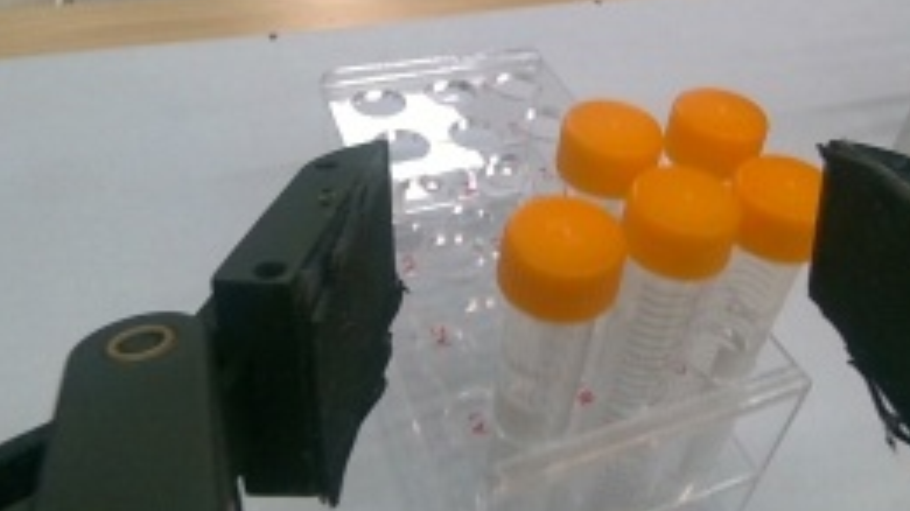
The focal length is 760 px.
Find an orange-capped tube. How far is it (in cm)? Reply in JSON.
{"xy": [715, 120], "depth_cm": 15.9}
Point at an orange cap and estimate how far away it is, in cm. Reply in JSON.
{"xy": [561, 257], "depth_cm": 12.5}
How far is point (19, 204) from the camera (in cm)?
28.8
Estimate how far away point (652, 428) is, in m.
0.16
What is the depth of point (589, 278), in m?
0.12
